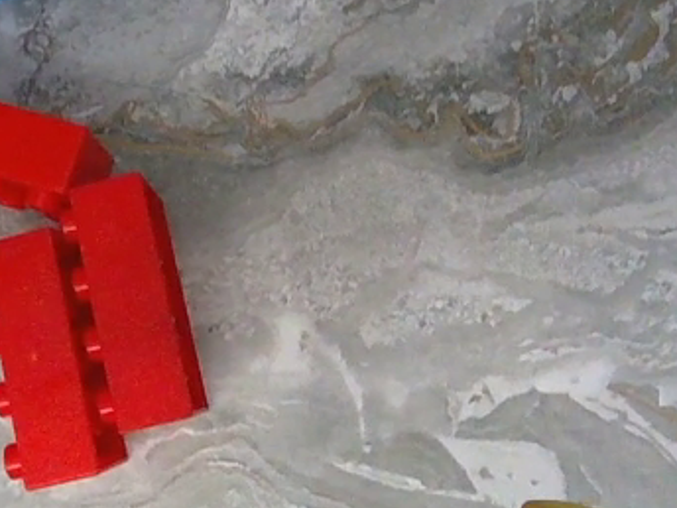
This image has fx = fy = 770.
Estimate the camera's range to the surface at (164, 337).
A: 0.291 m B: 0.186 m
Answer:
B
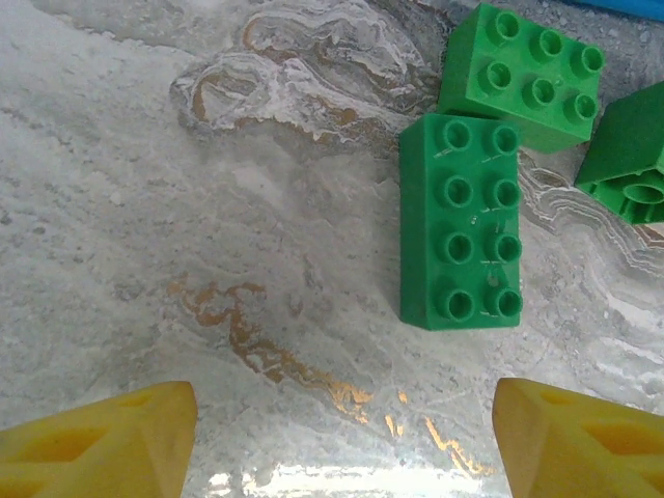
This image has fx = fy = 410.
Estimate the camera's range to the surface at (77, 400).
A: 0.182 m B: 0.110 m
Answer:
B
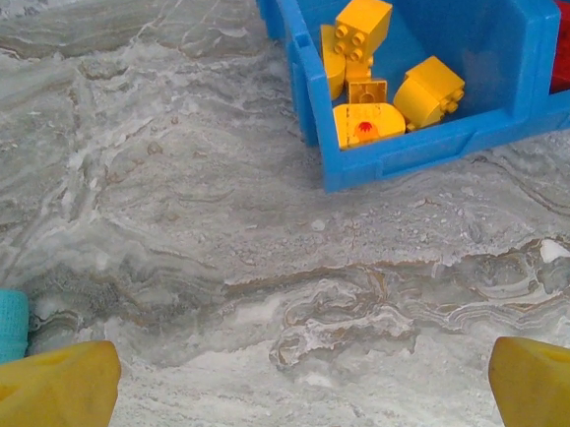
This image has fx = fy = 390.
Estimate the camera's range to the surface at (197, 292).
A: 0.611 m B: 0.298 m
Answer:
B
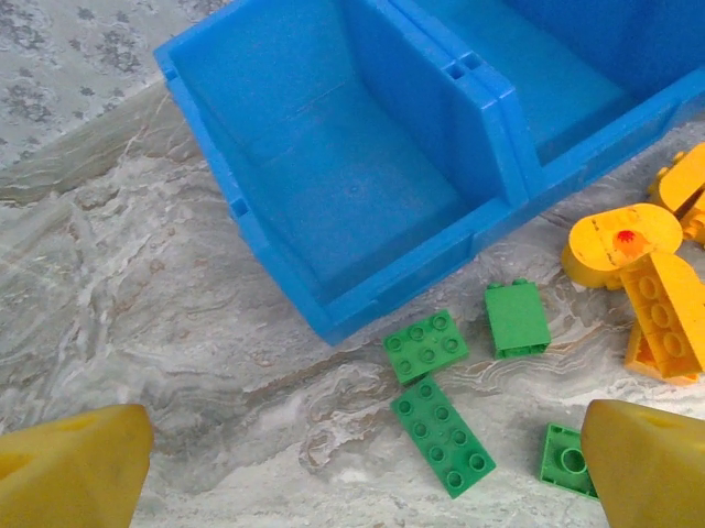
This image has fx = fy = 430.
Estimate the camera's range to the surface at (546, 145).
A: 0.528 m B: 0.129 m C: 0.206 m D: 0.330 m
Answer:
D
